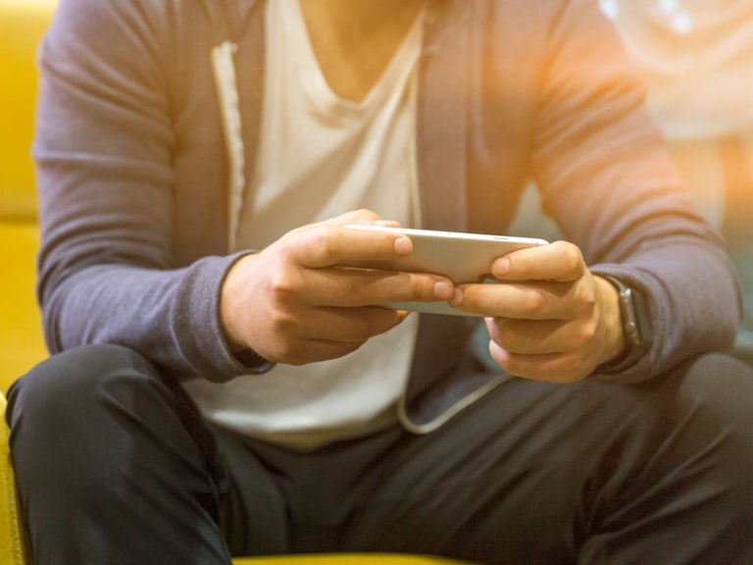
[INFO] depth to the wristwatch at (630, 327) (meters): 1.15
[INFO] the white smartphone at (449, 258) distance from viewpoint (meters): 0.97
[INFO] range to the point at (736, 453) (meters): 1.14
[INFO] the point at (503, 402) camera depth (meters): 1.26
